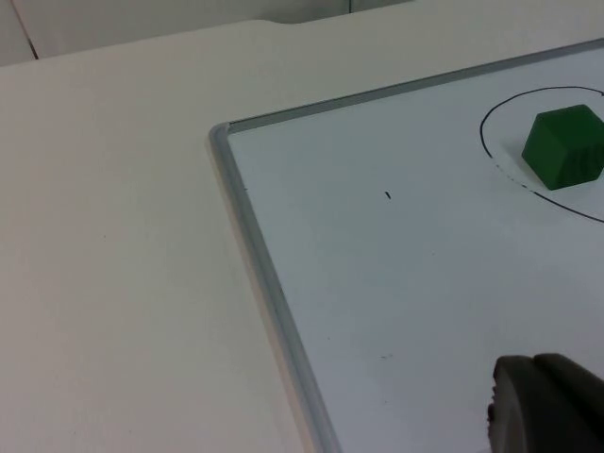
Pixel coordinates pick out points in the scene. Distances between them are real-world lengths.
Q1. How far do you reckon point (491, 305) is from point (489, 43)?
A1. 37.8 cm

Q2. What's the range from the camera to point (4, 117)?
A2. 61.2 cm

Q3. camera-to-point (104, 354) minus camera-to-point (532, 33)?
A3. -27.4 cm

